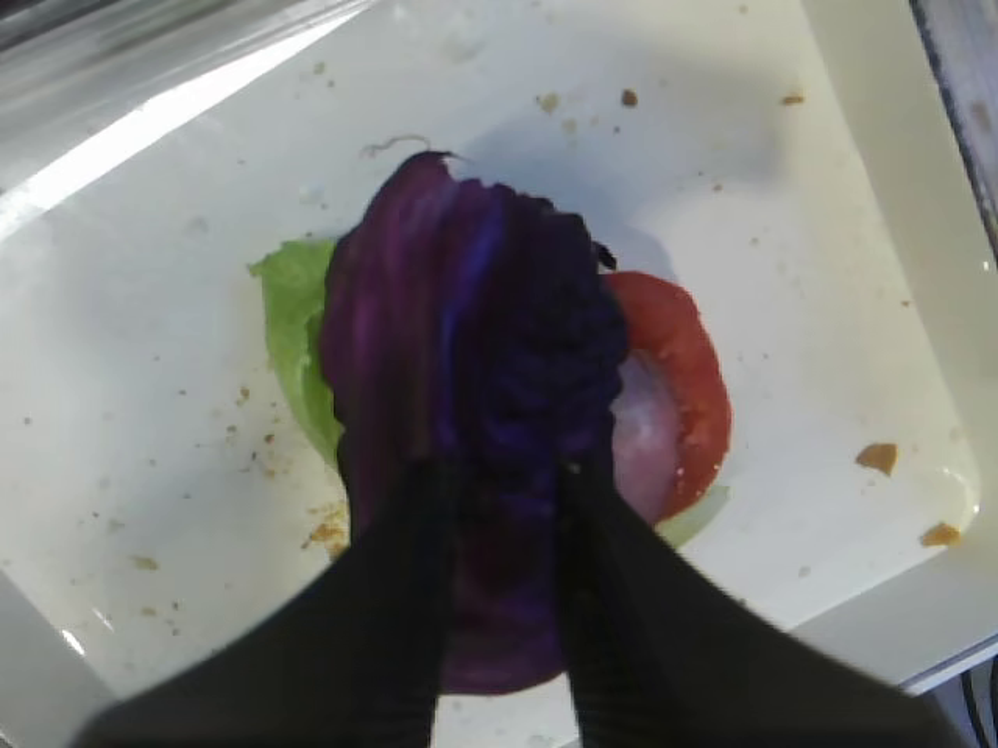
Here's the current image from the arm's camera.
**Question:** Q: fingertip offset to the dark purple cabbage leaf @ (x=473, y=335) in gripper frame?
**Answer:** 5 mm to the left / 26 mm up / 13 mm forward

**Question:** Along the approach direction, how far must the gripper still advance to reach the tomato slice @ (x=666, y=331)?
**Answer:** Roughly 48 mm

**Question:** how far left-right is the tomato slice @ (x=666, y=331) relative to the hand
**Answer:** 35 mm to the right

**Question:** From the end effector's own viewpoint, up or down to point at the tomato slice @ (x=666, y=331)?
**Answer:** Up

